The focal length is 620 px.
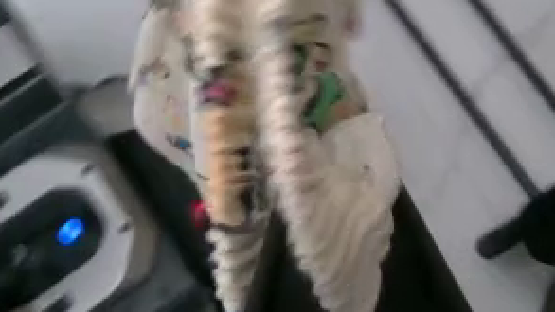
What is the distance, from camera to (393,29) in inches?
44.79

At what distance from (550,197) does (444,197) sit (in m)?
0.392

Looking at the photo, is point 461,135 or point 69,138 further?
point 461,135

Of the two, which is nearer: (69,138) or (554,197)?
(69,138)

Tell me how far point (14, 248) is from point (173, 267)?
5.14 inches

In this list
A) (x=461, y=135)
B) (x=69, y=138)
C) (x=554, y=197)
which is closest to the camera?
(x=69, y=138)

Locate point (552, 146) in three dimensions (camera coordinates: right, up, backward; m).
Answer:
(0.490, 0.016, -1.084)

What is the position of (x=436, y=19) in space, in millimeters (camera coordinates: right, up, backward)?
(299, 255, -1152)

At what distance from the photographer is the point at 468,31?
3.766 ft

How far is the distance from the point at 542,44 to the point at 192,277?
0.919 metres

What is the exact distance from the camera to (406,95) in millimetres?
1096

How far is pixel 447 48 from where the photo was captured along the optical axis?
1134 millimetres

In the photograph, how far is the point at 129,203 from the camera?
0.514m

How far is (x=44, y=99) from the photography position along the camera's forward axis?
54.0cm

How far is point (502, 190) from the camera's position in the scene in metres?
1.050

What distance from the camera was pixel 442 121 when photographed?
108.4cm

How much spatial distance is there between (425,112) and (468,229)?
21.9cm

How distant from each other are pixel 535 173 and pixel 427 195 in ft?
0.664

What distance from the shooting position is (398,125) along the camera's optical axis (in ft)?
3.522

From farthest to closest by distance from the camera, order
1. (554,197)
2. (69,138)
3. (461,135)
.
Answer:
(461,135)
(554,197)
(69,138)

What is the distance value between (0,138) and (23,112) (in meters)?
0.030

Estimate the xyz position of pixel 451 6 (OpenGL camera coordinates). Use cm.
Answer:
(33.1, 28.3, -116.3)
